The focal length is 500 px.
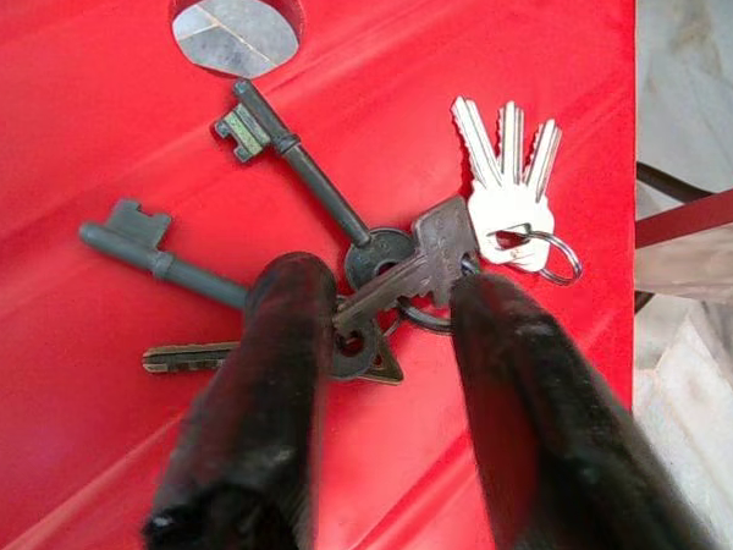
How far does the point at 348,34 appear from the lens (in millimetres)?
133

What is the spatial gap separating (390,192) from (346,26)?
0.160ft

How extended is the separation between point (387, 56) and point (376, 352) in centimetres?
8.3

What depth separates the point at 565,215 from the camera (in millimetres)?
160

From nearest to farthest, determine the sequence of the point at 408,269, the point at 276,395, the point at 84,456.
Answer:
the point at 276,395, the point at 84,456, the point at 408,269

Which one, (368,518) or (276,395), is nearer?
(276,395)

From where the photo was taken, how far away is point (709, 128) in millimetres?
869

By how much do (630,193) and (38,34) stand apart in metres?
0.181

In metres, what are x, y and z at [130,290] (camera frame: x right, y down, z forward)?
(-0.049, 0.003, 0.101)

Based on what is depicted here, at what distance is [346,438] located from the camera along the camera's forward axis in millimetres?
110

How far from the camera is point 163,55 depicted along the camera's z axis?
4.41 inches

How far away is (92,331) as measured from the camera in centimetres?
9.7

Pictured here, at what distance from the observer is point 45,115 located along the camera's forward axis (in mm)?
101

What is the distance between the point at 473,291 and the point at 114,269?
7.3 centimetres

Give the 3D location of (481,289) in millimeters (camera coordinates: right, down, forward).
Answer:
(22, 3, 93)

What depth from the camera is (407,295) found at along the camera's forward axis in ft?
0.385

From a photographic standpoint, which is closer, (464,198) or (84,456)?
(84,456)
